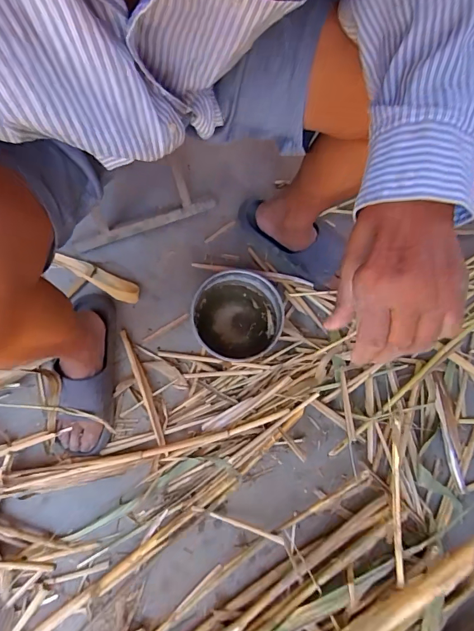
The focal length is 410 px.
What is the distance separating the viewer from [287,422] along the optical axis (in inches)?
27.99

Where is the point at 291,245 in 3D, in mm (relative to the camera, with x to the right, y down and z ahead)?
(104, -133, 783)

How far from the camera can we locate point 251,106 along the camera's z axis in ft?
1.58

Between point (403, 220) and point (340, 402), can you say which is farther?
point (340, 402)

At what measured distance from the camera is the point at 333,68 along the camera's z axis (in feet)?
1.65

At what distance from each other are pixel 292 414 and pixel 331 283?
0.850 feet

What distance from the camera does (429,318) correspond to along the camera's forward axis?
289mm

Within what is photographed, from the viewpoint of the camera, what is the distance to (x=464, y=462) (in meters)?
0.73

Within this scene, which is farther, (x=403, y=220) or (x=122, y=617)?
(x=122, y=617)

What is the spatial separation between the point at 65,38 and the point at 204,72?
15.0cm

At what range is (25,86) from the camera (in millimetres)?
252

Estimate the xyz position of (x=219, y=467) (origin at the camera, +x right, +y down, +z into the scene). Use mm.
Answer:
(-29, 255, 686)

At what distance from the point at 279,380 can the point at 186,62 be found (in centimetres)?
53.5

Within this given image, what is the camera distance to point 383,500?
660 millimetres

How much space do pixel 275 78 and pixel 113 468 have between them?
0.61m

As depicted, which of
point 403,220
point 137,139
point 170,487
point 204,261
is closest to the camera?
point 403,220

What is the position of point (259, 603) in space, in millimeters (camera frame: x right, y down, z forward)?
(34, 436, 620)

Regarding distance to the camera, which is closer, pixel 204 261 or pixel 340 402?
pixel 340 402

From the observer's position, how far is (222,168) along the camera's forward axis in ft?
2.92

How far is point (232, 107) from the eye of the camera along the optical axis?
1.619ft

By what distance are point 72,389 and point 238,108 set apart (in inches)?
19.35

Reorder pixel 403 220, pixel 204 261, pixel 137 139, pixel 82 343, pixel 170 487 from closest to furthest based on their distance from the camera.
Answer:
pixel 403 220
pixel 137 139
pixel 82 343
pixel 170 487
pixel 204 261

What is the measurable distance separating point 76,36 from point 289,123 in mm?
302
